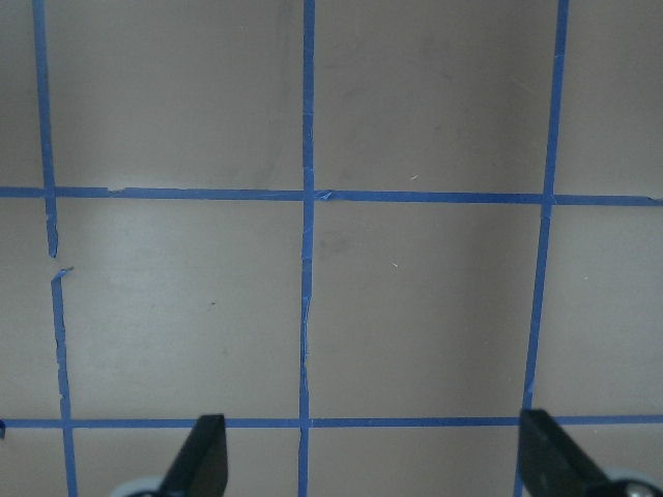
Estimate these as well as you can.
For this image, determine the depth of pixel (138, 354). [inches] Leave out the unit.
19.0
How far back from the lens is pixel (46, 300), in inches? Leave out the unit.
18.5
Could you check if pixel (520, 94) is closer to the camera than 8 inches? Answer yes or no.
no
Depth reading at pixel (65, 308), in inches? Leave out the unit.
18.6
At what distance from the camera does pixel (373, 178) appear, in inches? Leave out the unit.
18.3
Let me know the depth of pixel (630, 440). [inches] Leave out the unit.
20.7
